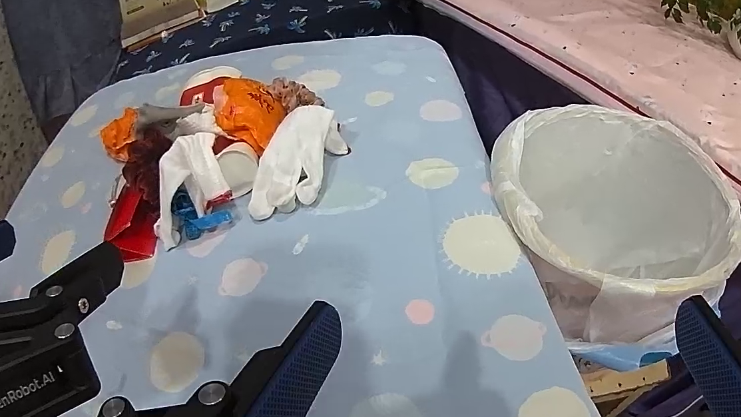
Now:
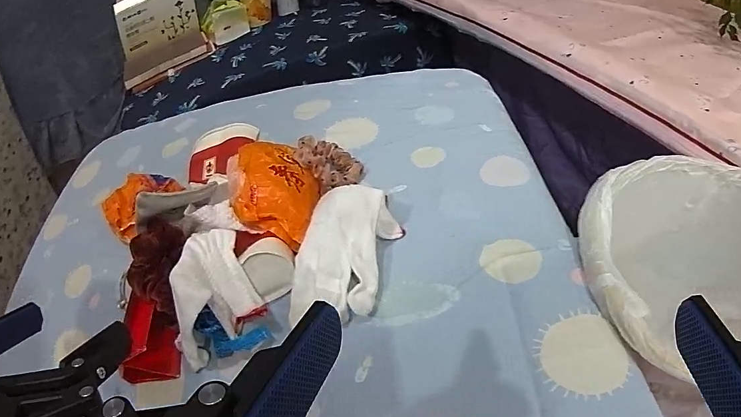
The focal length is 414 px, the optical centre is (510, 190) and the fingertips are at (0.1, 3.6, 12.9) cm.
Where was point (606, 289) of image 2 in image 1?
[504, 193]
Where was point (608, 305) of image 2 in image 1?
[505, 206]
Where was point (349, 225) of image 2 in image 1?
[305, 135]
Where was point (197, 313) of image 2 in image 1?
[176, 190]
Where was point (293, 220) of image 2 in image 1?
[261, 131]
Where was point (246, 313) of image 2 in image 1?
[215, 198]
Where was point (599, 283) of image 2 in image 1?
[500, 189]
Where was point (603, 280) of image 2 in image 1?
[503, 186]
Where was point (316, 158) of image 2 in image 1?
[286, 91]
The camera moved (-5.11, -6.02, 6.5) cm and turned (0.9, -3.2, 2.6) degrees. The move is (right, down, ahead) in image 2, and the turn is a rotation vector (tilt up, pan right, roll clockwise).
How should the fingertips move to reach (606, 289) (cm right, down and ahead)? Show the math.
In image 1: (504, 193)
Lens distortion: small
Without the rotation = (504, 193) rotated by (-0.9, 3.2, -2.6) degrees = (527, 199)
Parallax in y = 199 - 289 = -90 px
Pixels from centre = 199 - 190 = 9 px
Depth = (focal length * move down - pixels from centre * move ahead) / parallax = (414 * (-6.02) - 9 * 6.5) / (-90) = (-2492.28 - 58.5) / (-90) = -2550.78 / (-90) = 28.3 cm
Right of the camera ~ 6.8 cm
Down from the camera ~ 7.1 cm
From the fingertips = (right, down, depth) - fingertips = (6.8, 7.1, 28.3) - (0.1, 3.6, 12.9) = (6.7, 3.5, 15.4) cm
Would closing now pinch that exact spot? no
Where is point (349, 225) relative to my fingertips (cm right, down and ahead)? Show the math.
In image 1: (305, 135)
Lens distortion: too large to triangulate
Estimated depth ~ 27.5 cm
Right of the camera ~ -11.3 cm
Down from the camera ~ 2.5 cm
From the fingertips = (right, down, depth) - fingertips = (-11.3, 2.5, 27.5) - (0.1, 3.6, 12.9) = (-11.4, -1.1, 14.6) cm
Would closing now pinch that exact spot? no
